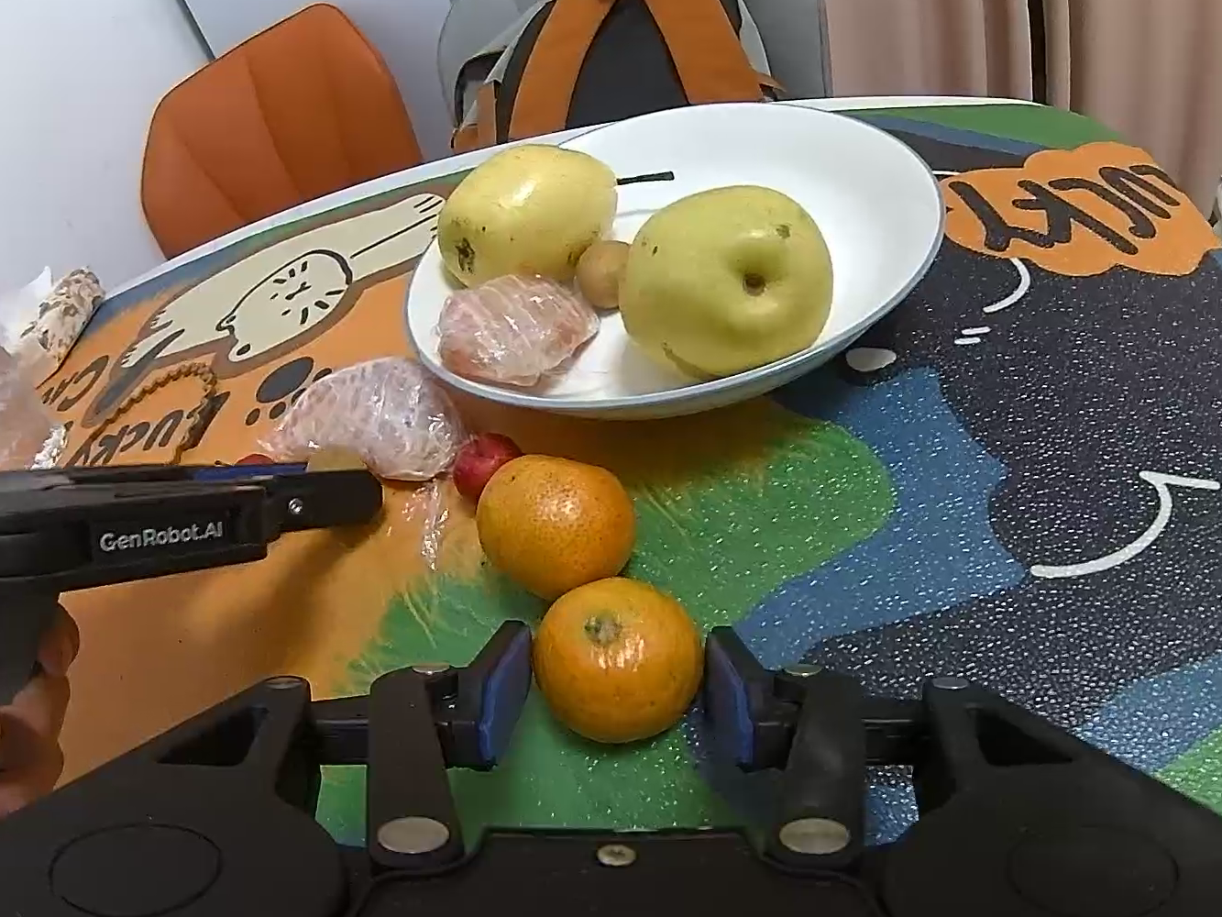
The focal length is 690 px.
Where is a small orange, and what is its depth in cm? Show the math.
Pixel: (617, 658)
Opposite edges: (602, 579), (636, 741)
Size in pixels = √((636 − 602)² + (741 − 579)²) = 166 px
Actual size ≈ 3.4 cm
Distance from the camera = focal length × actual size / size in pixels = 690 × 3.4 / 166 = 14.1 cm
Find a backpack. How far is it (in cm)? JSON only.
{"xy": [633, 44], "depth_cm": 58.9}
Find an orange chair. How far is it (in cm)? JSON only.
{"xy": [276, 127], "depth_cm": 91.9}
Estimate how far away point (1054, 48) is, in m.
1.01
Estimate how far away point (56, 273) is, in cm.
73.1
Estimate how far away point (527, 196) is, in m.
0.24
